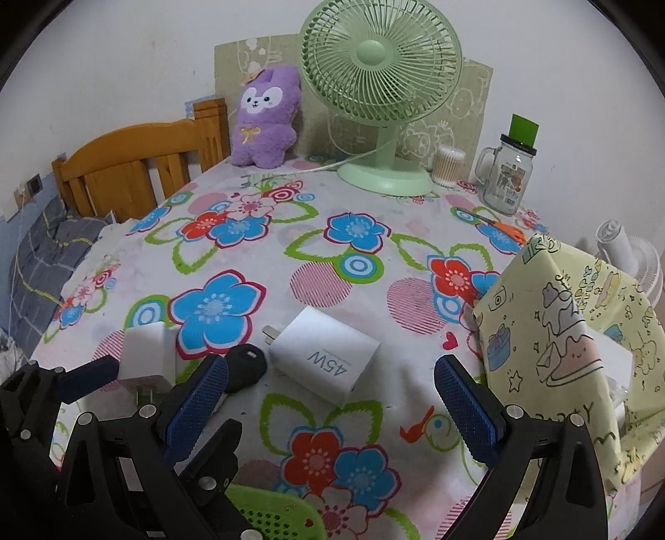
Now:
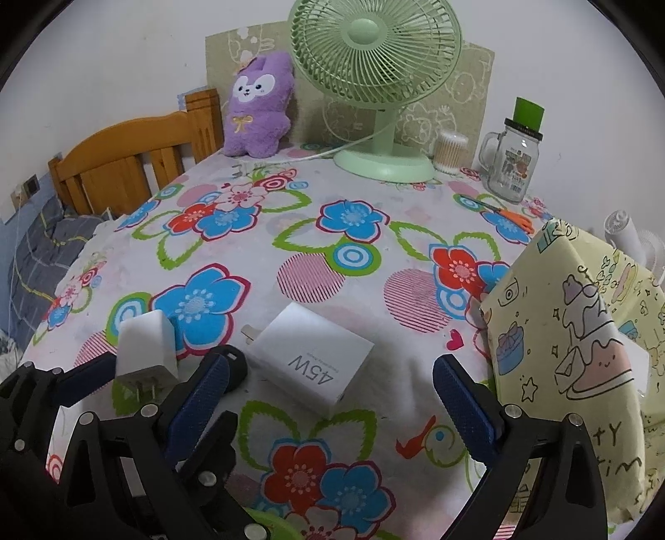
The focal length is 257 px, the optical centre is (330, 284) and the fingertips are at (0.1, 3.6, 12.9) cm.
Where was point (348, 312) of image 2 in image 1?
[356, 315]
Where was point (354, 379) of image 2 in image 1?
[363, 373]
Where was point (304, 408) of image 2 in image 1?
[319, 399]
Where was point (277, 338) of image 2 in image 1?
[295, 337]
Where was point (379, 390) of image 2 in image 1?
[384, 383]
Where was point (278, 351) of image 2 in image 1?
[297, 347]
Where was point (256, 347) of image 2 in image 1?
[277, 345]
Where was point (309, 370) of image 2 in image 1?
[326, 364]
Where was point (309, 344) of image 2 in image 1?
[324, 342]
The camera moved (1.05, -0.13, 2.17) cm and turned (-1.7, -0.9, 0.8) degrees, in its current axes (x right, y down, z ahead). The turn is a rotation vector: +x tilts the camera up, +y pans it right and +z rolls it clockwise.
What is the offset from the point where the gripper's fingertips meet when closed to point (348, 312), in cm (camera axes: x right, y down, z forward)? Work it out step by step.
In image 1: (356, 315)
Lens distortion: small
With the camera's turn undone = (356, 315) rotated by (1.7, 0.9, -0.8) degrees = (360, 307)
Shift in x = 360 − 348 = 12 px
Pixels from centre = 360 − 330 = 30 px
Depth = (focal length × move right − pixels from centre × move ahead) / shift = (257 × 1.05 − 30 × 2.17) / 12 = (269.85 − 65.1) / 12 = 204.75 / 12 = 17.1 cm
Right of the camera = (x − centre x) × depth / focal length = (348 − 330) × 17.1 / 257 = 1.2 cm
Down from the camera = (y − centre y) × depth / focal length = (312 − 284) × 17.1 / 257 = 1.9 cm
From the fingertips = (right, down, depth) − fingertips = (1.2, 1.9, 17.1) − (0.1, 3.6, 12.9) = (1.1, -1.7, 4.2) cm
Would the fingertips close on that exact spot? no
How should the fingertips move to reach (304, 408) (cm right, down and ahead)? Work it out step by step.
In image 1: (319, 399)
Lens distortion: small
With the camera's turn undone = (319, 399) rotated by (1.7, 0.9, -0.8) degrees = (325, 390)
Shift in x = 325 − 304 = 21 px
Pixels from centre = 325 − 330 = -5 px
Depth = (focal length × move right − pixels from centre × move ahead) / shift = (257 × 1.05 − (-5) × 2.17) / 21 = (269.85 − (-10.85)) / 21 = 280.7 / 21 = 13.4 cm
Right of the camera ≈ -1.5 cm
Down from the camera ≈ 7.1 cm
From the fingertips = (right, down, depth) − fingertips = (-1.5, 7.1, 13.4) − (0.1, 3.6, 12.9) = (-1.6, 3.5, 0.5) cm
Would the fingertips close on that exact spot? no
